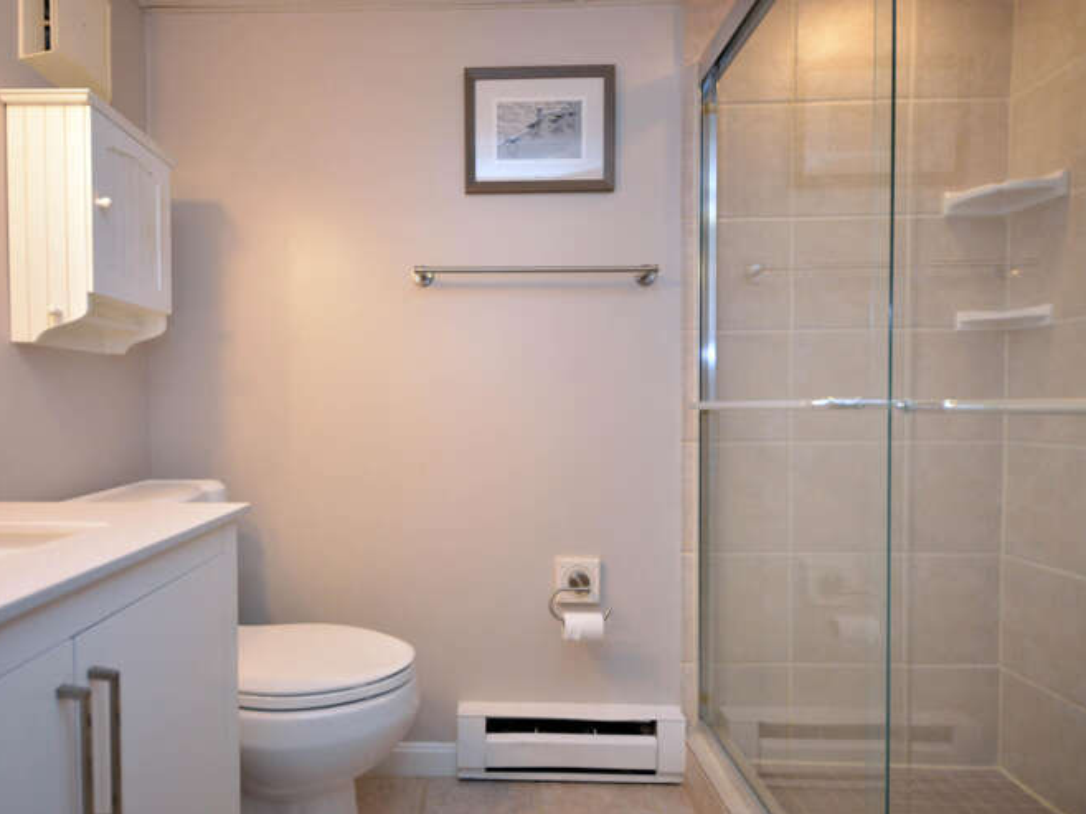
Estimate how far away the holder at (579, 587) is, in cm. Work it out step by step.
Endpoints: (569, 576), (606, 621)
Physical size ≈ 15.9 cm
Apparent size = √((606 - 569)² + (621 - 576)²) = 58 px
Focal length ≈ 600 px
Distance = focal length · physical size / apparent size = 600 · 15.9 / 58 = 164.5 cm
